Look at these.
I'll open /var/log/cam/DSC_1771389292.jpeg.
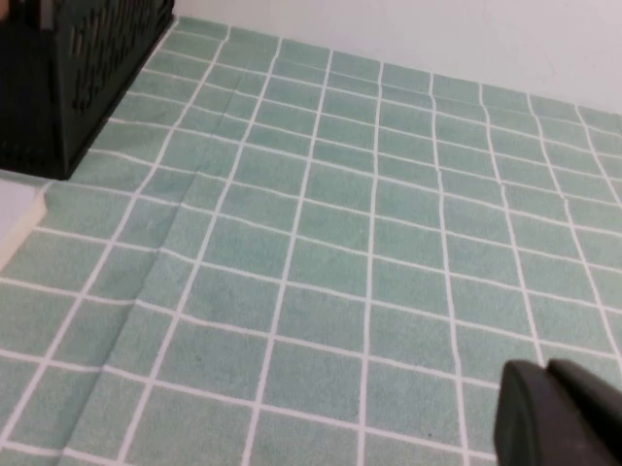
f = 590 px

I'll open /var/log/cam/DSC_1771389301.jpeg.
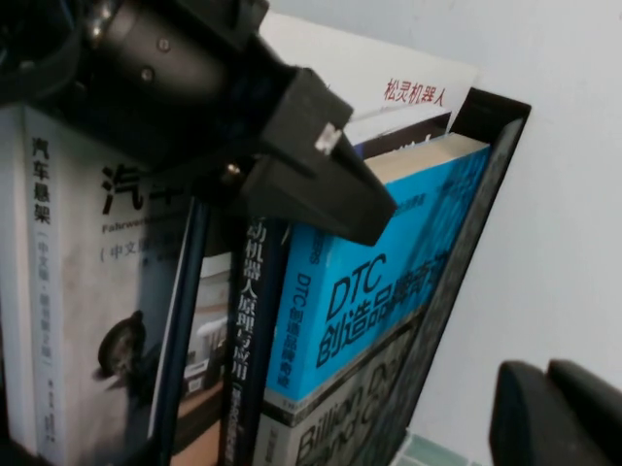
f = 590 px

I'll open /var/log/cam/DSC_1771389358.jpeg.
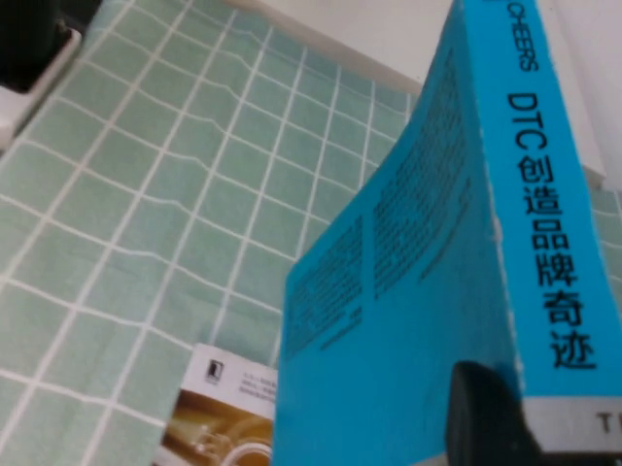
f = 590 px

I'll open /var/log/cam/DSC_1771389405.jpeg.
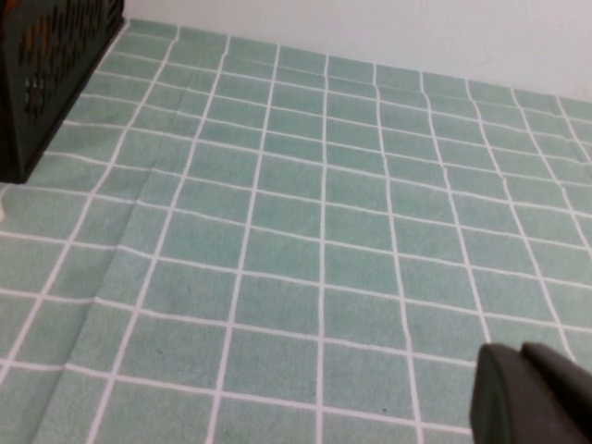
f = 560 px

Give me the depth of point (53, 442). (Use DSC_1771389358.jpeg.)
276mm
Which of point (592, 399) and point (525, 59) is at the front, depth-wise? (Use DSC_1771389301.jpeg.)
point (592, 399)
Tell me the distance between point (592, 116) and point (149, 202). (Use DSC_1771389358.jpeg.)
550mm
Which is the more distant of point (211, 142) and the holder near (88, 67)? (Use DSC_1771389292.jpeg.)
point (211, 142)
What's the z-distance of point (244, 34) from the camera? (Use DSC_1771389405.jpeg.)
526mm
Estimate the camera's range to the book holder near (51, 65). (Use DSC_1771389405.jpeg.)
344mm
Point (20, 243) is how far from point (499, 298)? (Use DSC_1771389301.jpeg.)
346mm
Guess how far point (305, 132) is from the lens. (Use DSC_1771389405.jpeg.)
428mm
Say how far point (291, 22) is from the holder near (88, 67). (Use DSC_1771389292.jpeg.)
240mm
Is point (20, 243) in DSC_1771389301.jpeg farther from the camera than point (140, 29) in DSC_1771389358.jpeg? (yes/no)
no
